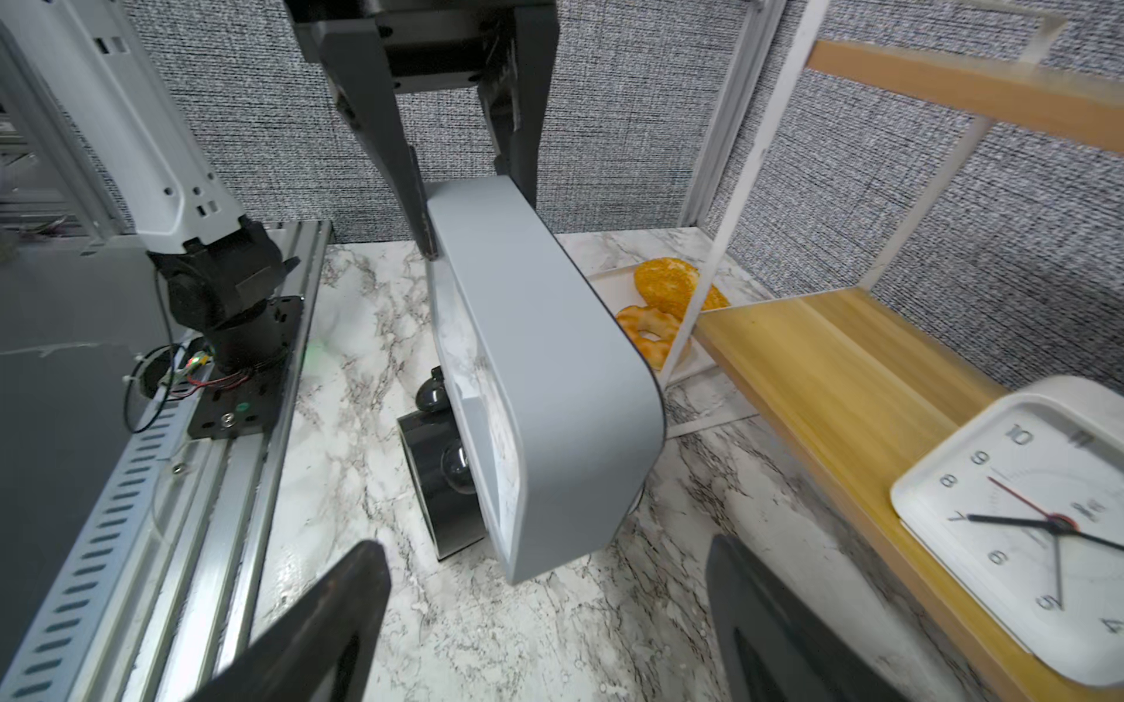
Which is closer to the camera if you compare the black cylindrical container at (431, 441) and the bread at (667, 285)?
black cylindrical container
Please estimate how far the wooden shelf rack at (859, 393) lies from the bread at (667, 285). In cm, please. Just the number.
31.8
